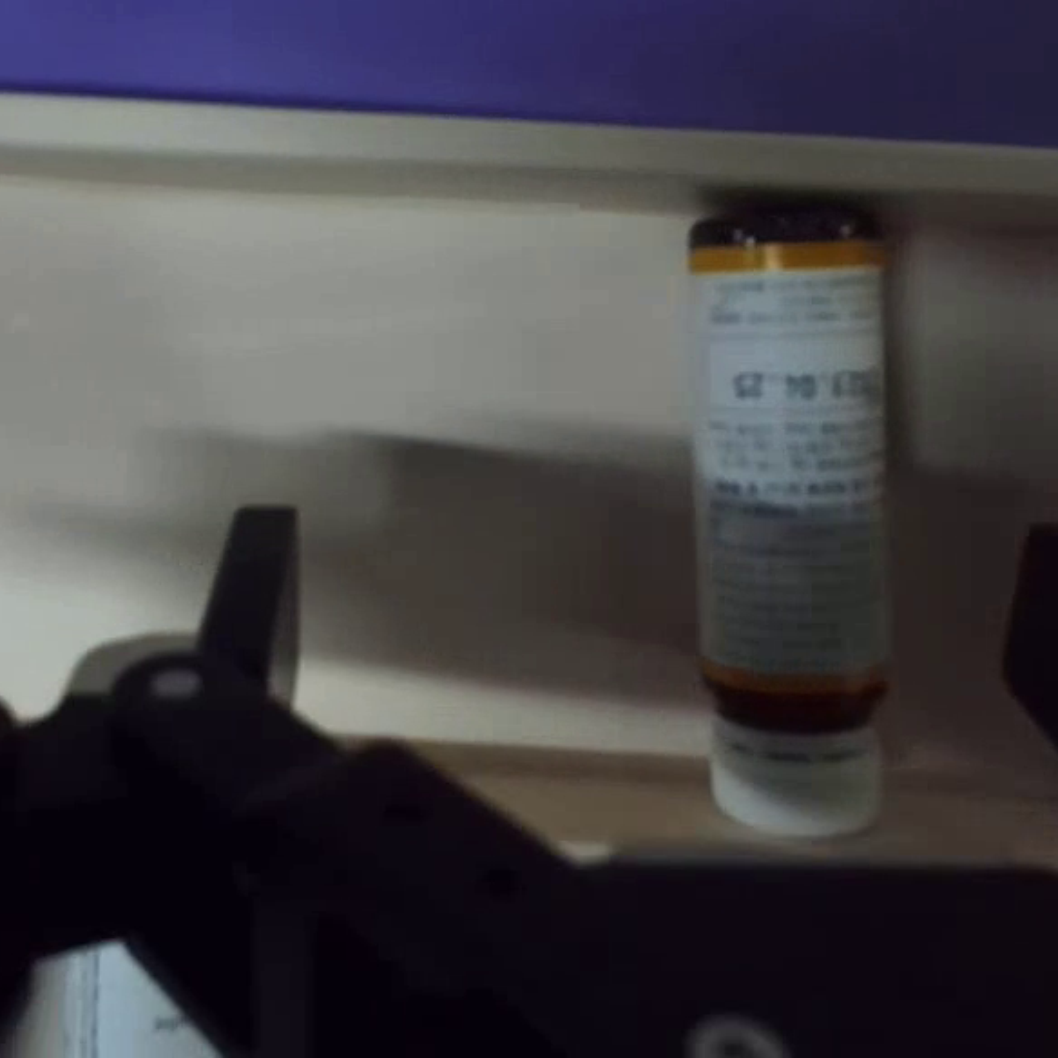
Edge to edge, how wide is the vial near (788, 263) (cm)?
Maybe 2.3 cm.
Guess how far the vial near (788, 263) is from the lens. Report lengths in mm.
Approximately 163 mm.
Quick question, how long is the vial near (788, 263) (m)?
close to 0.081 m
